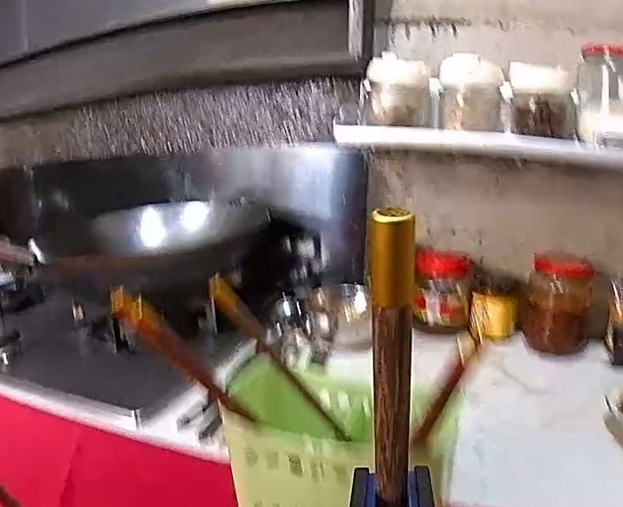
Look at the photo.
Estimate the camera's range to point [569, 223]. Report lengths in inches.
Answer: Estimated at 28.6 inches.
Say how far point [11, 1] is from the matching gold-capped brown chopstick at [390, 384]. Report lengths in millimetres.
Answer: Around 1247 millimetres, point to point.
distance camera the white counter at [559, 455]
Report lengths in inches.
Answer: I'd estimate 18.4 inches.
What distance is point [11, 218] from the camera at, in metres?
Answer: The depth is 1.182 metres.
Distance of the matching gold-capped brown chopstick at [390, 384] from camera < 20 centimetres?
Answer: Yes
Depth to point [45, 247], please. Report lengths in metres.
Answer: 0.755 metres from the camera.
